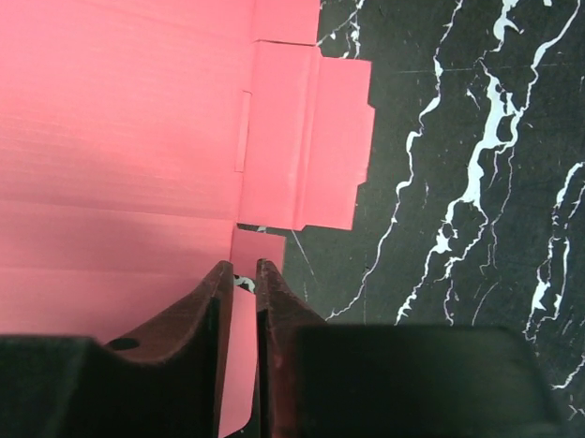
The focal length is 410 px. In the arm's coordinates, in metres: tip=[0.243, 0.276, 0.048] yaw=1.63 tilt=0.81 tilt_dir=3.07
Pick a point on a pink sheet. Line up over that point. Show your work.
Pink sheet: pixel (100, 124)
Spot straight below the gripper: (235, 257)
Offset right in the picture ≈ -0.054 m
Offset up in the picture ≈ 0.055 m
Picture right, in the arm's axes = (cos(yaw), sin(yaw)) = (cos(1.63), sin(1.63)) = (-0.059, 0.998)
Picture up, in the arm's axes = (-sin(yaw), cos(yaw)) = (-0.998, -0.059)
Move = offset right × picture right + offset up × picture up = -0.054 × (-0.059, 0.998) + 0.055 × (-0.998, -0.059) = (-0.052, -0.057) m
New position = tip + move = (0.243, 0.276) + (-0.052, -0.057) = (0.191, 0.219) m
Length of the move = √((-0.052)² + (-0.057)²) = 0.077 m
Lined up already (within 0.02 m)? 0.077 ≥ 0.02, so no
